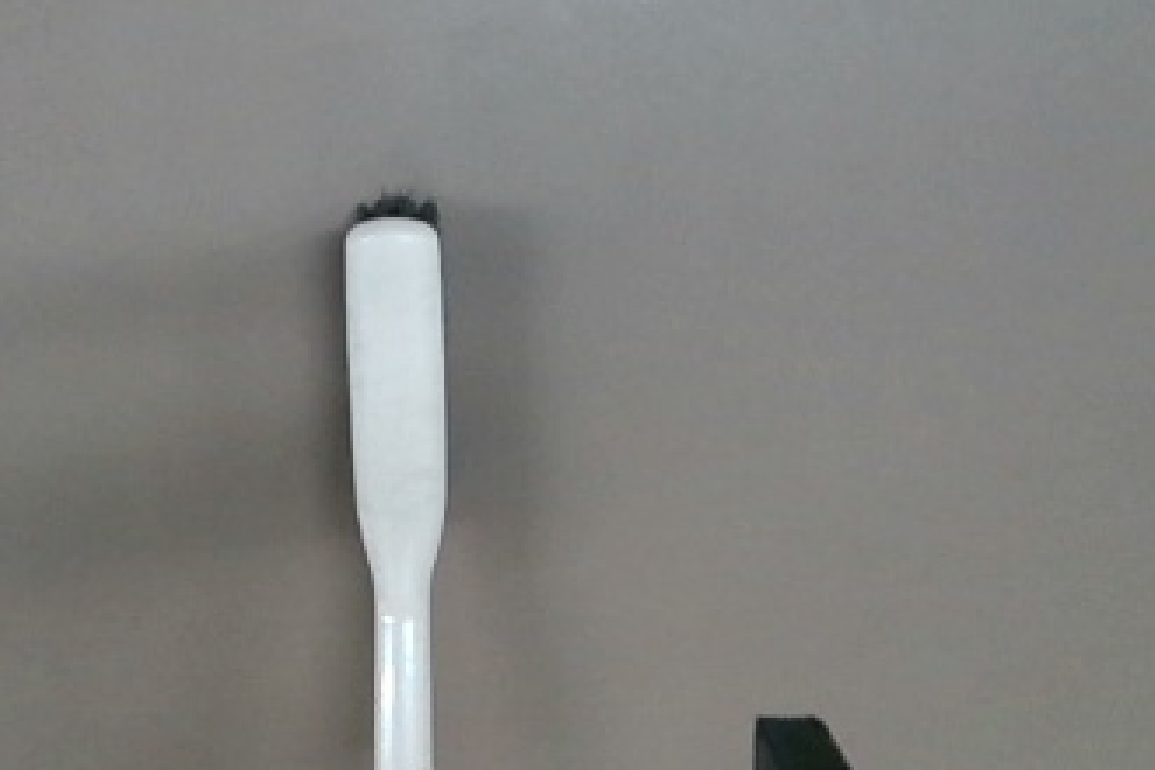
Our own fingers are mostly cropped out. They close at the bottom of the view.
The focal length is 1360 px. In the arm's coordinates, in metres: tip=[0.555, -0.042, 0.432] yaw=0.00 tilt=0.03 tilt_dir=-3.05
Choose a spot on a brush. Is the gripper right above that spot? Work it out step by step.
Brush: at (393, 271)
Spot straight below the gripper: (436, 284)
Error right in the image ≈ -0.017 m
Error up in the image ≈ 0.006 m
Image right, in the arm's axes = (cos(yaw), sin(yaw)) = (cos(0.00), sin(0.00)) = (1.000, 0.000)
Image up, in the arm's axes = (-sin(yaw), cos(yaw)) = (0.000, 1.000)
Move = error right × image right + error up × image up = -0.017 × (1.000, 0.000) + 0.006 × (0.000, 1.000) = (-0.017, 0.006) m
New position = tip + move = (0.555, -0.042) + (-0.017, 0.006) = (0.538, -0.036) m
Length of the move = √((-0.017)² + 0.006²) = 0.018 m
Lined up (within 0.02 m)? 0.018 < 0.02, so yes
